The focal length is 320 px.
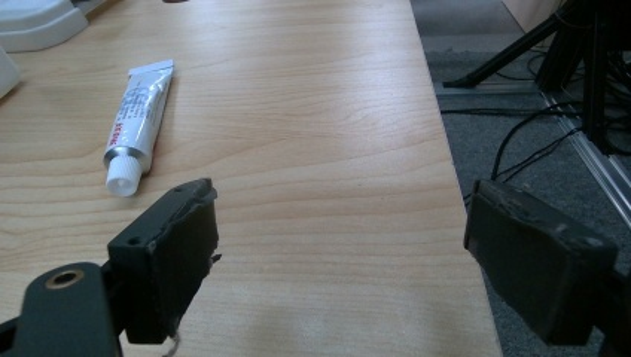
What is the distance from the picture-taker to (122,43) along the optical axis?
299 mm

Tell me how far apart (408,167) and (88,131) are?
0.20 metres

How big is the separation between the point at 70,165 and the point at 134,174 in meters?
0.06

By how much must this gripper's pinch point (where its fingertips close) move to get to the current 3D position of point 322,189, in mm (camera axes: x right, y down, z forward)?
(-5, -1, 43)

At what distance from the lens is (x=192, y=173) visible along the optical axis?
0.565 feet

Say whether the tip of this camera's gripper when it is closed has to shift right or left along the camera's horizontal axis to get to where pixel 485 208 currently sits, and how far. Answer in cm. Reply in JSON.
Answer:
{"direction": "right", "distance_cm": 3.4}

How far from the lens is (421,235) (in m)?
0.13

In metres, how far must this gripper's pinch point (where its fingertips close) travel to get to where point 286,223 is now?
0.04

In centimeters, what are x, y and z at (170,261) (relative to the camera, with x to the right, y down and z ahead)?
(-3.1, 1.8, 6.8)

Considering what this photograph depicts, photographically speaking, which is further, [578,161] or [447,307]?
[578,161]

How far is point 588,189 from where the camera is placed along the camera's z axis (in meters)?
1.03

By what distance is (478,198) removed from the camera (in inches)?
3.32

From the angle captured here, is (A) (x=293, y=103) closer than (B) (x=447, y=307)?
No

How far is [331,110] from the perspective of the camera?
0.643ft

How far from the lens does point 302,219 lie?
0.474 ft

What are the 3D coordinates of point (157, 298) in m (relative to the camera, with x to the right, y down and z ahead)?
(-0.032, 0.024, 0.065)

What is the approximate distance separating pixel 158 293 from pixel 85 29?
1.266 feet

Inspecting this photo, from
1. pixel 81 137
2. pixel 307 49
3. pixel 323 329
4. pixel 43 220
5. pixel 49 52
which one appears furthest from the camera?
pixel 49 52

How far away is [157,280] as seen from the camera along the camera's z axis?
0.06 m

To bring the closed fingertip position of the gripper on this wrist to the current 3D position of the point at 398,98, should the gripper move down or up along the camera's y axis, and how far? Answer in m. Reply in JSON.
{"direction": "up", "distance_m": 0.055}

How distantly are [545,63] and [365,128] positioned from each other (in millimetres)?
1518

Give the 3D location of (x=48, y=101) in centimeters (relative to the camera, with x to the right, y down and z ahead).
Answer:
(-19.9, -5.7, 24.0)

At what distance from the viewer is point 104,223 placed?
155mm

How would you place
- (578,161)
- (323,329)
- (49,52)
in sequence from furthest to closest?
(578,161), (49,52), (323,329)

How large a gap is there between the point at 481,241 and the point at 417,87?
141mm

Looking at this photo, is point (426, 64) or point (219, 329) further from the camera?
point (426, 64)

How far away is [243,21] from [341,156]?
21.1cm
